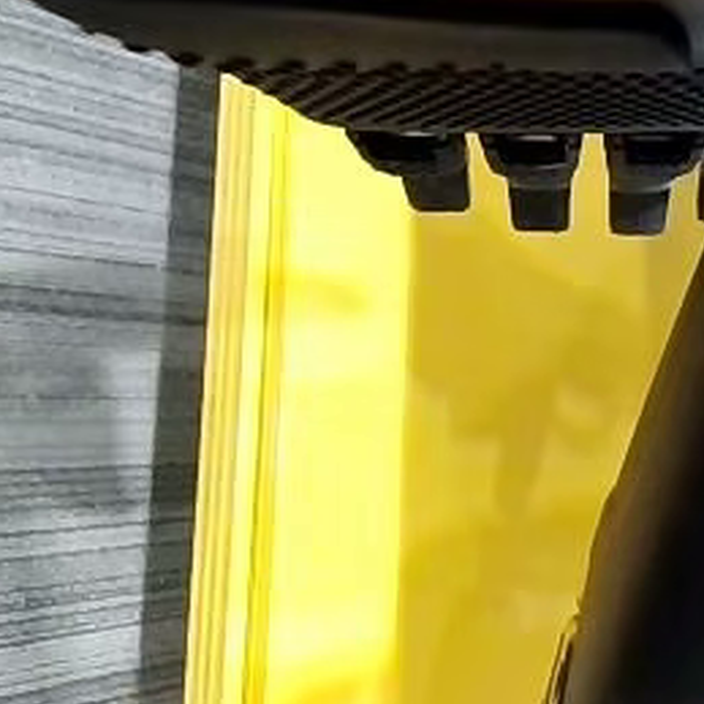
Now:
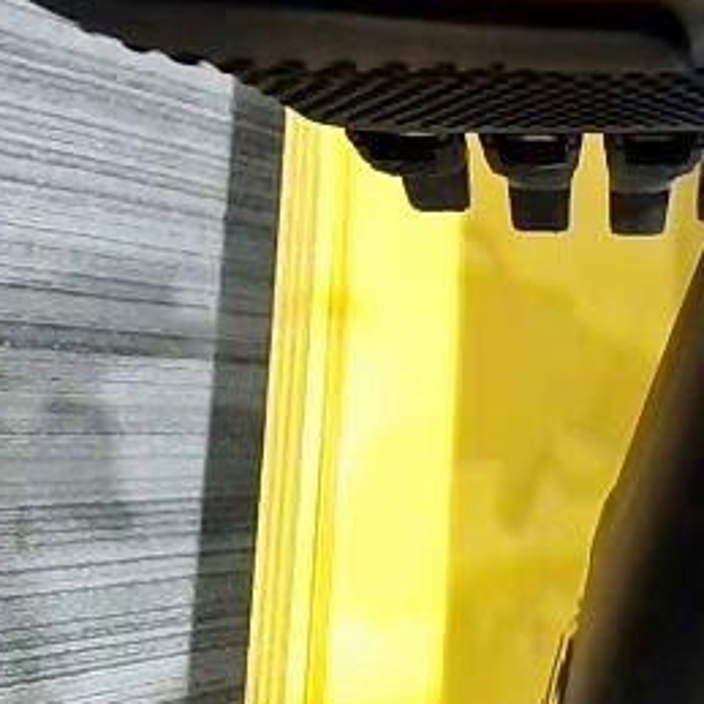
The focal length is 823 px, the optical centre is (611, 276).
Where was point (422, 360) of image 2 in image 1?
[372, 320]
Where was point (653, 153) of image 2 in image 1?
on the gripper
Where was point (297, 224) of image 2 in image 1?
[235, 175]
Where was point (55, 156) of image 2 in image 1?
out of view
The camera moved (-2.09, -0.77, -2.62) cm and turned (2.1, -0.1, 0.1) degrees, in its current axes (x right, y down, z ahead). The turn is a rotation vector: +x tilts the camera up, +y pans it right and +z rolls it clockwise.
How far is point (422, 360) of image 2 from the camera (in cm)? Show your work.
Same point in image 1: (372, 320)
Lens distortion: small
Corrected for the turn = (372, 320) rotated by (-2.1, 0.1, -0.1) degrees = (373, 351)
Parallax in x = 373 − 422 = -49 px
Pixels from centre = 373 − 611 = -238 px
Depth = (focal length × move right − pixels from centre × move ahead) ÷ parallax = (823 × (-2.09) − (-238) × (-2.62)) ÷ (-49) = (-1720.07 − 623.56) ÷ (-49) = -2343.63 ÷ (-49) = 47.8 cm
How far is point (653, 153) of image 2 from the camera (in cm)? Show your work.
Same point in image 1: it moves with the camera, so can't triangulate
Depth ≈ 13.0 cm
